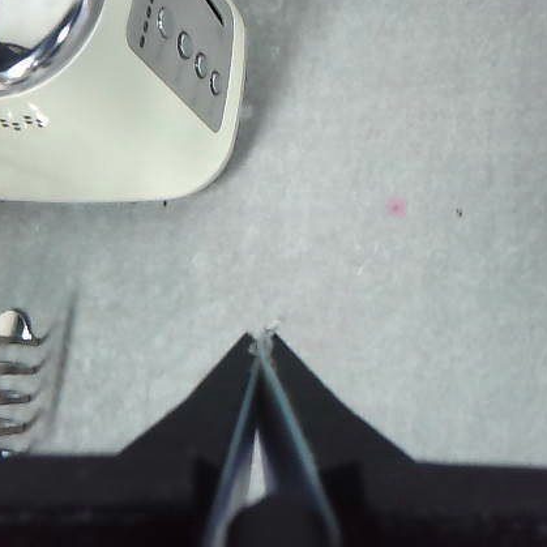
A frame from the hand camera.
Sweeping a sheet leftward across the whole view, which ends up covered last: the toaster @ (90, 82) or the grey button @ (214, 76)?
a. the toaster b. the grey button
a. the toaster
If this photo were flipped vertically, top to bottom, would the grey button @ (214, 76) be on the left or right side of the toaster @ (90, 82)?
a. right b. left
a. right
